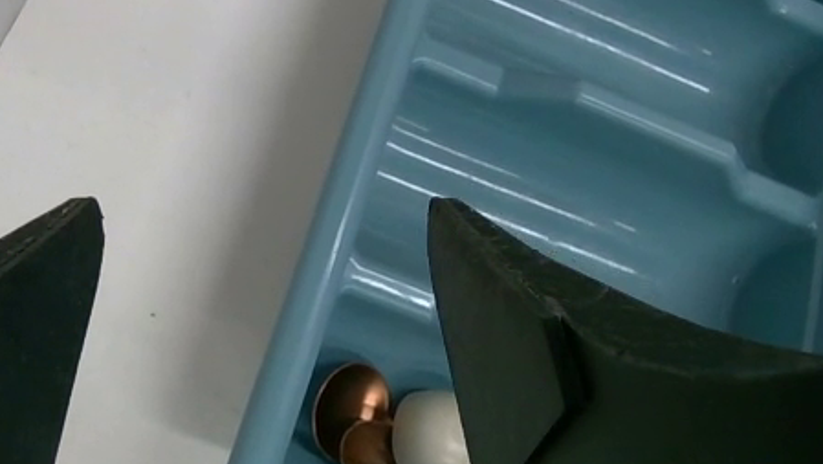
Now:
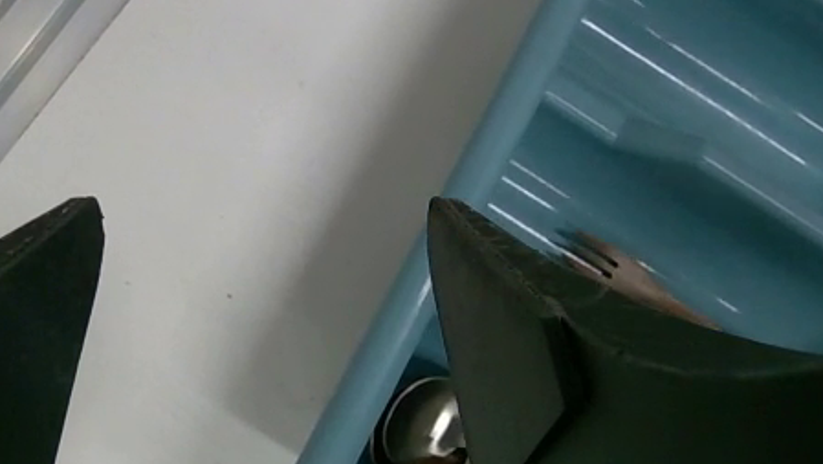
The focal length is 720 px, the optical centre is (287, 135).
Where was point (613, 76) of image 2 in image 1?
[491, 30]
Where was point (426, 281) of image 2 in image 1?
[326, 267]
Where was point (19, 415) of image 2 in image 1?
on the gripper
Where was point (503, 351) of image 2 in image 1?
on the gripper
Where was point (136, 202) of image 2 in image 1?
hidden
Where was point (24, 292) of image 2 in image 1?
on the gripper
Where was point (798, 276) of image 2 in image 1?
[691, 189]
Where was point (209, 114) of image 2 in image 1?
[102, 139]
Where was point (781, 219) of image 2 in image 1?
[661, 139]
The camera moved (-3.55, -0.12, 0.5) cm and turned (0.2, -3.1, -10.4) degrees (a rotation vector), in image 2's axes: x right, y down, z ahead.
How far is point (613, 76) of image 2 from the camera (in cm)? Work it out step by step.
Match in image 1: (491, 30)
Lens distortion: small
Without the rotation = (491, 30) rotated by (-0.2, 3.1, 10.4) degrees = (549, 73)
Shift in x = 549 - 613 = -64 px
Pixels from centre = 549 - 287 = 262 px
Depth = (focal length · move right - pixels from centre · move ahead) / shift = (720 · (-3.55) - 262 · 0.5) / (-64) = (-2556 - 131) / (-64) = -2687 / (-64) = 42.0 cm
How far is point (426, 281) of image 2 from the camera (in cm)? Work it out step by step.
Match in image 1: (326, 267)
Lens distortion: small
Without the rotation = (326, 267) rotated by (-0.2, 3.1, 10.4) degrees = (340, 278)
Shift in x = 340 - 426 = -86 px
Pixels from centre = 340 - 287 = 53 px
Depth = (focal length · move right - pixels from centre · move ahead) / shift = (720 · (-3.55) - 53 · 0.5) / (-86) = (-2556 - 26.5) / (-86) = -2582.5 / (-86) = 30.0 cm
